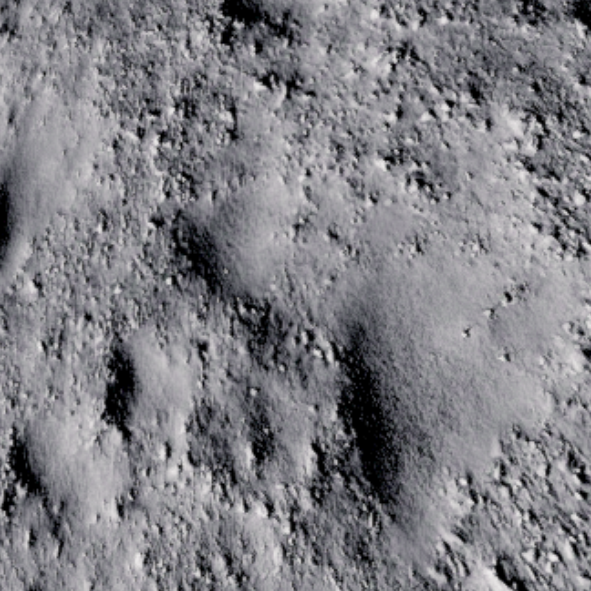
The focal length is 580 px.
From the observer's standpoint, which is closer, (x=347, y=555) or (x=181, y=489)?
(x=347, y=555)

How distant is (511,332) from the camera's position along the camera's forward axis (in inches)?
132

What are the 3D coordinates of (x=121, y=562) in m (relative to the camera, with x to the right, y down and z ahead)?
(-1.17, 1.71, 4.20)

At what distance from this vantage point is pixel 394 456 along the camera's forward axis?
3519 mm

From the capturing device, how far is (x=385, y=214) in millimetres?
3791

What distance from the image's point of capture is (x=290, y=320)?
3.96m

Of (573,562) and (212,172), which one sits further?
(212,172)

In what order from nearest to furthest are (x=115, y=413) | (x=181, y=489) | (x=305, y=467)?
(x=305, y=467)
(x=181, y=489)
(x=115, y=413)

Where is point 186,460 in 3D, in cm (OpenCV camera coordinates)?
(-73, 105, 412)

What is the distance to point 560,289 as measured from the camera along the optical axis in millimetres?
3270

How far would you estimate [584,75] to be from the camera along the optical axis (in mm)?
3384

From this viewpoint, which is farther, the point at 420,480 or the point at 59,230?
the point at 59,230

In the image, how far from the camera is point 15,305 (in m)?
5.21

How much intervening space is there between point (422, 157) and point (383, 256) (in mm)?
693

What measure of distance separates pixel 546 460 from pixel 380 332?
1.06 metres

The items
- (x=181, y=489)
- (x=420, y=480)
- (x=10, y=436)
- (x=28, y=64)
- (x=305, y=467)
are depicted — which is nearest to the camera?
(x=420, y=480)

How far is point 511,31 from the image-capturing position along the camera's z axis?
143 inches

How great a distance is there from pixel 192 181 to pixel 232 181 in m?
0.39

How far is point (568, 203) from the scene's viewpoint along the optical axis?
131 inches

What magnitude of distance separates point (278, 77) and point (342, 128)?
786mm

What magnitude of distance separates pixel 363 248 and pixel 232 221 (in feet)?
3.53

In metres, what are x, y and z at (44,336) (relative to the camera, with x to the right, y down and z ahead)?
(-2.12, 0.31, 4.97)

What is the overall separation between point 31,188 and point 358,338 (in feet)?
12.0
